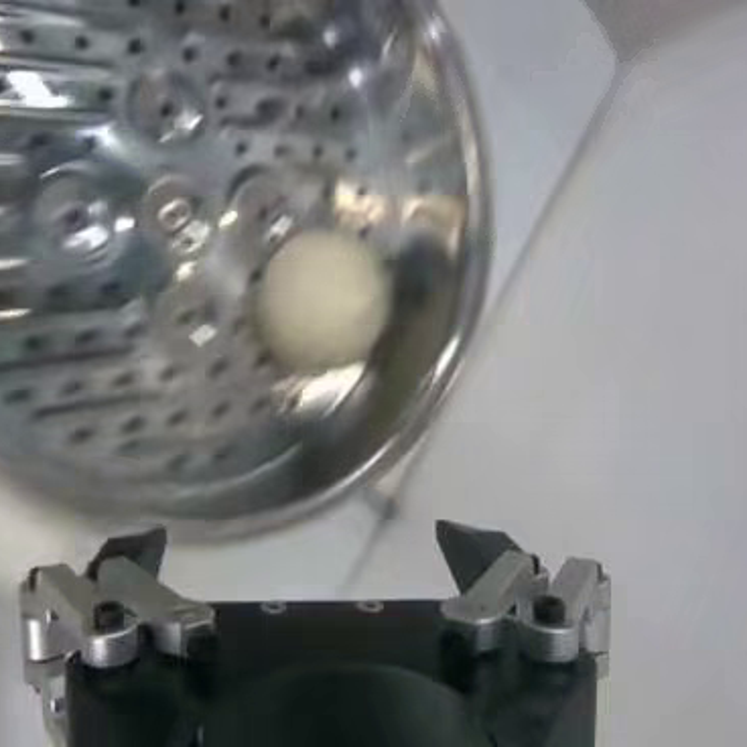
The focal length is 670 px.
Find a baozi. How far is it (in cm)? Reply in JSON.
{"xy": [325, 291], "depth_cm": 33.8}
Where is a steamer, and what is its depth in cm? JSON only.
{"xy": [29, 244], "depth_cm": 30.3}
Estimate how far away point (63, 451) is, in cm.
31.7
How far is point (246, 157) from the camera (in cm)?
35.5
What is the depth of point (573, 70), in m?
0.689
